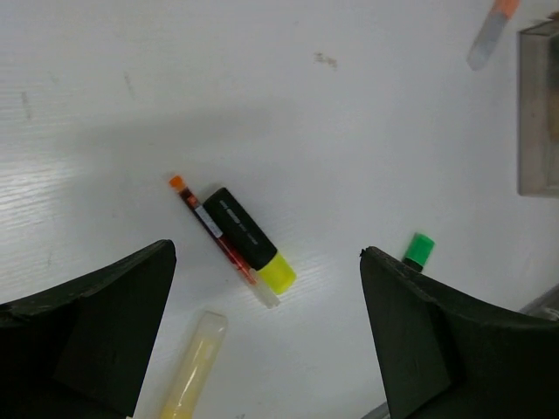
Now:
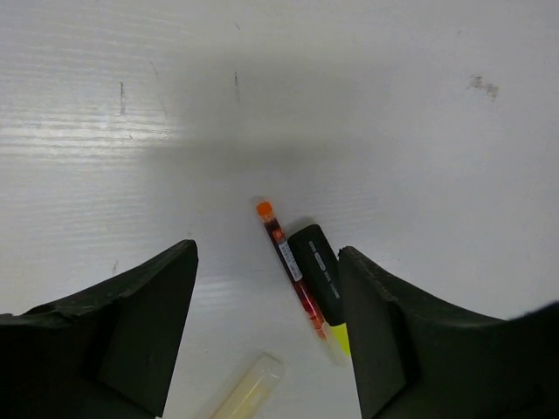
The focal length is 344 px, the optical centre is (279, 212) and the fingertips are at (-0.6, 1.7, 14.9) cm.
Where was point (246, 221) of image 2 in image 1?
[161, 194]
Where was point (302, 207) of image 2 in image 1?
[208, 174]
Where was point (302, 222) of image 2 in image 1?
[211, 187]
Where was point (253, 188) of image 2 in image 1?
[163, 165]
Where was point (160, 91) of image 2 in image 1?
[61, 94]
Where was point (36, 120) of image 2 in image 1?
out of view
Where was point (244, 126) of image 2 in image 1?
[143, 113]
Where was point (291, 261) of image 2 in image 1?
[209, 221]
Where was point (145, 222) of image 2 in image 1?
[70, 212]
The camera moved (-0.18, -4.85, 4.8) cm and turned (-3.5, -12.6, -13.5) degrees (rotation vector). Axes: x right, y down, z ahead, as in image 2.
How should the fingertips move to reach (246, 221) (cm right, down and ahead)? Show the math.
Same point in image 1: (161, 194)
Lens distortion: small
Without the rotation = (161, 194) rotated by (3.5, 12.6, 13.5) degrees = (249, 157)
Disparity in y = 157 - 221 = -64 px
Pixels from centre = 157 - 212 = -55 px
Depth = (focal length * move down - pixels from centre * move ahead) / disparity = (344 * (-4.85) - (-55) * 4.8) / (-64) = (-1668.4 - (-264)) / (-64) = -1404.4 / (-64) = 21.9 cm
Right of the camera = (x - centre x) * depth / focal length = (246 - 279) * 21.9 / 344 = -2.1 cm
Down from the camera = (y - centre y) * depth / focal length = (221 - 212) * 21.9 / 344 = 0.6 cm
Offset = (right, down, depth) - fingertips = (-2.1, 0.6, 21.9) - (-0.6, 1.7, 14.9) = (-1.5, -1.1, 7.0) cm
Between the fingers? no
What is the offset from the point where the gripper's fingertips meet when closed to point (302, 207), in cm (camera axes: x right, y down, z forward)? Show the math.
Same point in image 1: (208, 174)
Lens distortion: small
Without the rotation = (208, 174) rotated by (3.5, 12.6, 13.5) degrees = (297, 147)
Disparity in y = 147 - 207 = -60 px
Pixels from centre = 147 - 212 = -65 px
Depth = (focal length * move down - pixels from centre * move ahead) / disparity = (344 * (-4.85) - (-65) * 4.8) / (-60) = (-1668.4 - (-312)) / (-60) = -1356.4 / (-60) = 22.6 cm
Right of the camera = (x - centre x) * depth / focal length = (302 - 279) * 22.6 / 344 = 1.5 cm
Down from the camera = (y - centre y) * depth / focal length = (207 - 212) * 22.6 / 344 = -0.3 cm
Offset = (right, down, depth) - fingertips = (1.5, -0.3, 22.6) - (-0.6, 1.7, 14.9) = (2.1, -2.0, 7.7) cm
Between the fingers? no
